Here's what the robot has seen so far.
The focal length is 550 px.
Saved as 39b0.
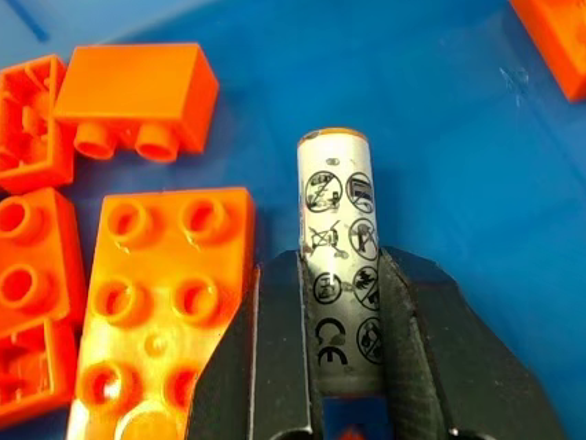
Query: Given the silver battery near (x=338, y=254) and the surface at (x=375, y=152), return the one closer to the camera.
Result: The silver battery near (x=338, y=254).
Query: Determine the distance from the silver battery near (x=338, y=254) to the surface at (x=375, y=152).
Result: 4.0 cm.
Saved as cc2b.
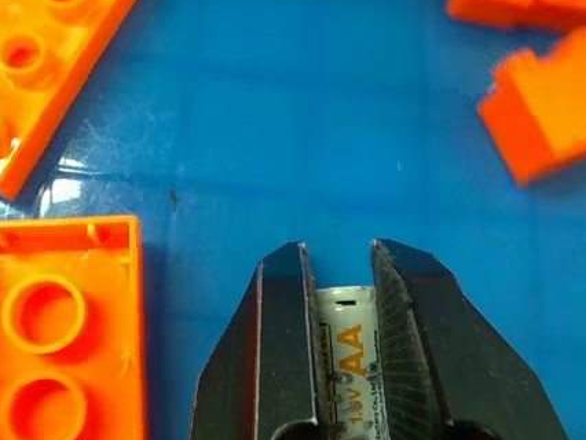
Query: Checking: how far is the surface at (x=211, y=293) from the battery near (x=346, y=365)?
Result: 3.0 cm.
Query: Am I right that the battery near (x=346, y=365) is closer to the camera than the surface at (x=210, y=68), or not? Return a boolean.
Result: True
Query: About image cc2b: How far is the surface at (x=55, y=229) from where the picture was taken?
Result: 9.0 cm.
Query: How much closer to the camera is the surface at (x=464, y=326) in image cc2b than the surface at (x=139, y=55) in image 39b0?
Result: 5.9 cm.
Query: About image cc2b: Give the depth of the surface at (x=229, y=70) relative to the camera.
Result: 12.3 cm.
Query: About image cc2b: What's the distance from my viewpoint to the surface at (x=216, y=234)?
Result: 11.1 cm.
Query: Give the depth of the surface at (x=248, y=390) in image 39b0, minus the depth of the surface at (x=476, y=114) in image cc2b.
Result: -6.5 cm.
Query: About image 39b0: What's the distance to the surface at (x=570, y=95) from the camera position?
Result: 12.4 cm.
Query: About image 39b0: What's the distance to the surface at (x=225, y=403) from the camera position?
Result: 6.4 cm.
